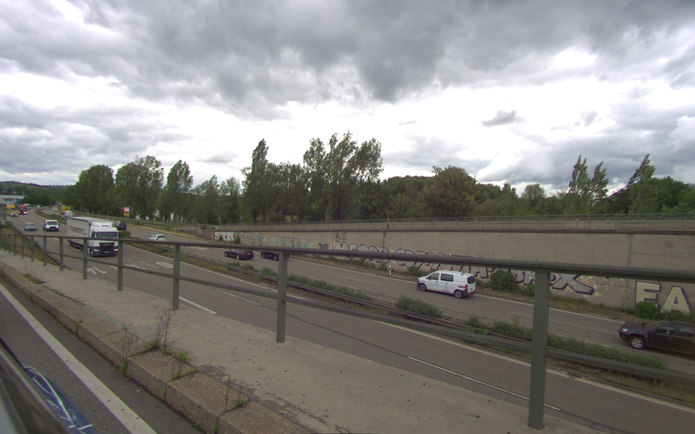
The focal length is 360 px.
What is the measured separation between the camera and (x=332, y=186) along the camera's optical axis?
62.8m

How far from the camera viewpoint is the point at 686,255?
961 inches

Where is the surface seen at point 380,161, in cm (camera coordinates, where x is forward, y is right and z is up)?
(6989, 748, 1023)

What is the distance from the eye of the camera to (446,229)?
35.8m

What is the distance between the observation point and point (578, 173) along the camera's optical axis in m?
37.9

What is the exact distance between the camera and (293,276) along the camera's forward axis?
29.5 m

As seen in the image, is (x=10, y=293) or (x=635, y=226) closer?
(x=10, y=293)

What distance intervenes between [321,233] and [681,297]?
34789 mm

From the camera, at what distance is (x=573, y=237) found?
28.8 meters

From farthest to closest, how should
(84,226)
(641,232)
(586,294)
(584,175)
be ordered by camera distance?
(84,226) → (584,175) → (586,294) → (641,232)

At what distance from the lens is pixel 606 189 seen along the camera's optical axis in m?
41.3

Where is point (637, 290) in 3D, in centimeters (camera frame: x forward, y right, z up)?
(2605, 2134, -528)

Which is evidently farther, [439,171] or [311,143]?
[311,143]

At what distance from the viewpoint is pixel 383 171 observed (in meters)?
70.1

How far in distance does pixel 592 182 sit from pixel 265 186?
1932 inches

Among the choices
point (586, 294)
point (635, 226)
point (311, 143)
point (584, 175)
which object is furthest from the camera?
point (311, 143)

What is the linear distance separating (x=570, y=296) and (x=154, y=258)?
44.1m

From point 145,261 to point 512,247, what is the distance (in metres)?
39.2

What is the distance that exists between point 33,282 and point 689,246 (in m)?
34.5

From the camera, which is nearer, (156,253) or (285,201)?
(156,253)

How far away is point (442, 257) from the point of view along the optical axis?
36208mm

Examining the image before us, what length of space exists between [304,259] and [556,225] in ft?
96.3

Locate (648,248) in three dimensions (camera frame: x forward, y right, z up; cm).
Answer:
(2571, 2184, -229)
